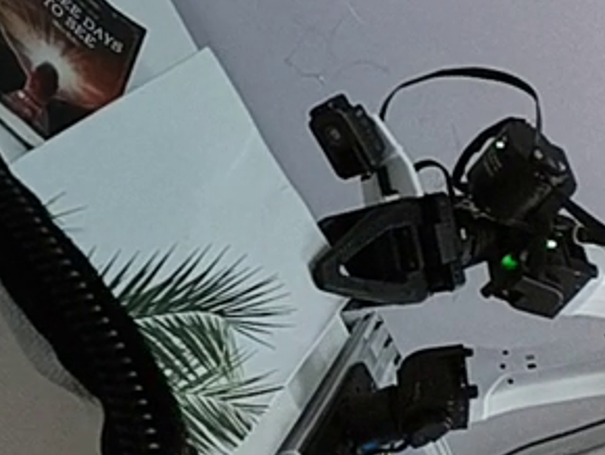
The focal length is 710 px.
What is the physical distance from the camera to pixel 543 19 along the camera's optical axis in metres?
0.750

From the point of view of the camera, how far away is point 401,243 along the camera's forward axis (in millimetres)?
456

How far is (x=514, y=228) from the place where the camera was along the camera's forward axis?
0.530 m

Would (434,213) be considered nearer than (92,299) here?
No

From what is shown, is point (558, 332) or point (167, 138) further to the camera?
point (558, 332)

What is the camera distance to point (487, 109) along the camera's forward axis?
80.4 cm

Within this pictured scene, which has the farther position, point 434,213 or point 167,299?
point 434,213

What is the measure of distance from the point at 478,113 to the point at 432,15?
124mm

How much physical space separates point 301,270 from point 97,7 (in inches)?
15.01

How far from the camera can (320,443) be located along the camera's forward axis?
712 millimetres

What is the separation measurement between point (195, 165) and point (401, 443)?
0.486 metres

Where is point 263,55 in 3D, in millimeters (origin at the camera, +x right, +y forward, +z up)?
(-46, 863, 213)

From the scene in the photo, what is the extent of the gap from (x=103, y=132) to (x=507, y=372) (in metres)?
0.512

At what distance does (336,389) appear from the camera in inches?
31.32

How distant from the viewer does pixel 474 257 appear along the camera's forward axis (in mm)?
528

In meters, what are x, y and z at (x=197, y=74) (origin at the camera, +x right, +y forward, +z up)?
(-0.057, 0.378, 0.083)

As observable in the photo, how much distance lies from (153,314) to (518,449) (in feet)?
2.539

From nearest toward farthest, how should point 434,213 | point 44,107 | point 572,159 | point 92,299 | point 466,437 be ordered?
point 92,299 < point 434,213 < point 44,107 < point 572,159 < point 466,437

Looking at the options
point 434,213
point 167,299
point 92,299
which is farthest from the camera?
point 434,213

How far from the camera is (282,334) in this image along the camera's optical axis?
385 mm

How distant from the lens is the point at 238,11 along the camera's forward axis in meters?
0.854

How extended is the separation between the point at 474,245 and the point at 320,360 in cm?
34.4

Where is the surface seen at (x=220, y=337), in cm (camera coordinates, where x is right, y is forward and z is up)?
(-3.9, 34.6, -5.4)
